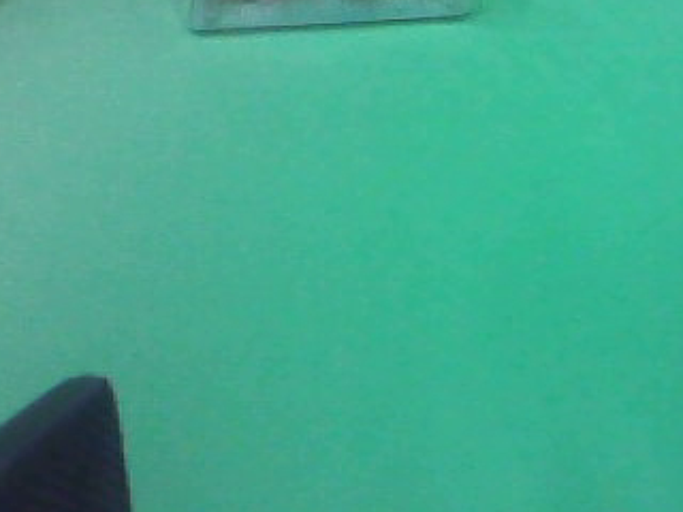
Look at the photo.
What distance separates point [152, 199] from the camera?
1) 40.0 cm
2) 20.8 cm
Answer:
1
If you measured straight from point [246, 333] to point [634, 342] with a ruler, what would you get?
1) 13.0 cm
2) 3.3 cm
3) 6.5 cm
Answer:
1
i need the depth for point [558, 242]
1) 54.1 cm
2) 25.4 cm
3) 37.1 cm
Answer:
3
Compare point [417, 432] with point [30, 150]: which one is closer to the camera?
1) point [30, 150]
2) point [417, 432]
Answer:
2
I need to know if point [376, 321] is closer than 63 cm to the camera.
1) Yes
2) No
Answer:
1
Is point [246, 333] at less than 20 cm from the camera?
1) Yes
2) No
Answer:
2
Give me the range from the camera to point [634, 342].
1) 63.6 cm
2) 34.9 cm
Answer:
2
How far apart are point [152, 199] and point [558, 242] in real space, point to point?
1) 28.6 cm
2) 14.8 cm
3) 7.6 cm
4) 3.9 cm
Answer:
2
